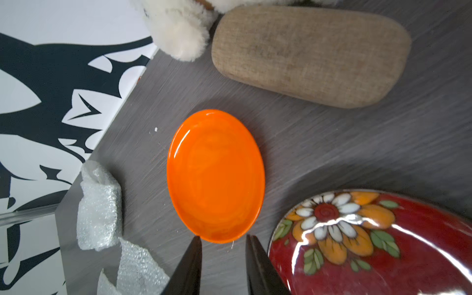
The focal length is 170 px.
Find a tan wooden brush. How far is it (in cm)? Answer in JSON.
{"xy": [311, 56], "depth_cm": 12.9}
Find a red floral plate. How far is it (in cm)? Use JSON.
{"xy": [383, 243], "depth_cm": 12.3}
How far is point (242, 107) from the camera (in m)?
0.206
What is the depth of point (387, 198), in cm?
11.7
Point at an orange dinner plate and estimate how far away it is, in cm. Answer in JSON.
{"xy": [216, 175], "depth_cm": 21.8}
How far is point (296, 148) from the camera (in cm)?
16.8
